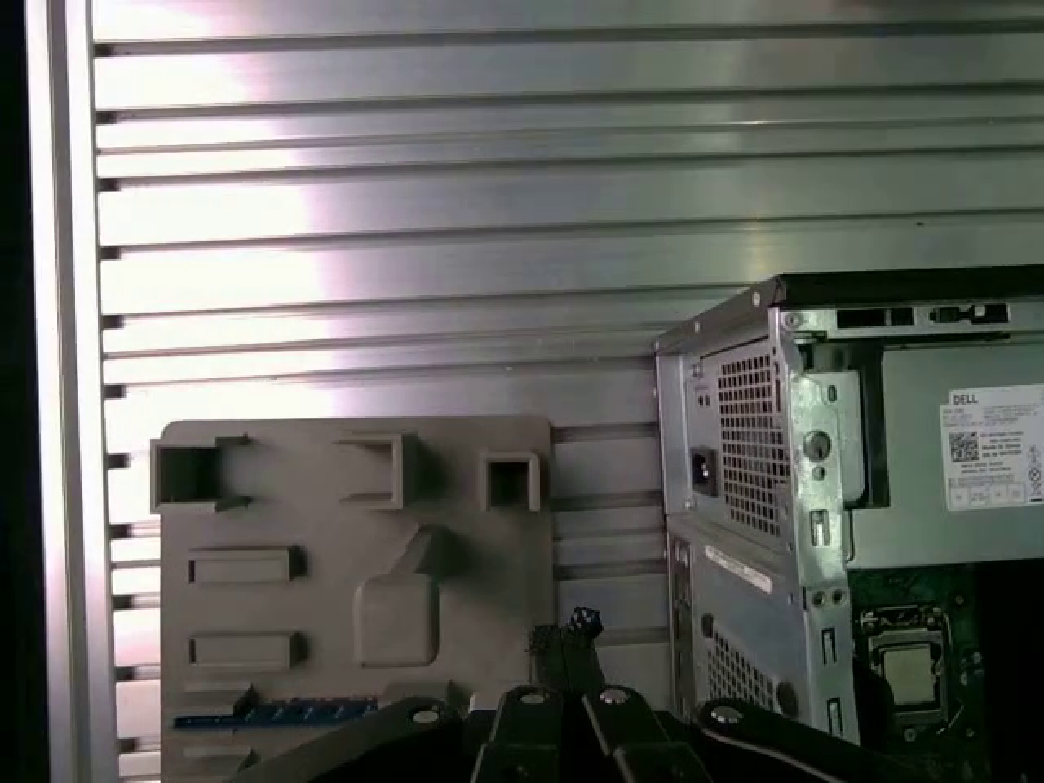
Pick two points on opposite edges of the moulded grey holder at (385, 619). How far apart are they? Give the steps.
Actual span ≈ 21.5 cm
Edges: (164, 602), (552, 592)
Span in pixels = √((552 - 164)² + (602 - 592)²) = 388 px
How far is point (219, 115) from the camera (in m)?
0.372
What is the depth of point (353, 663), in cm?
35.7
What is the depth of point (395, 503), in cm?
32.4
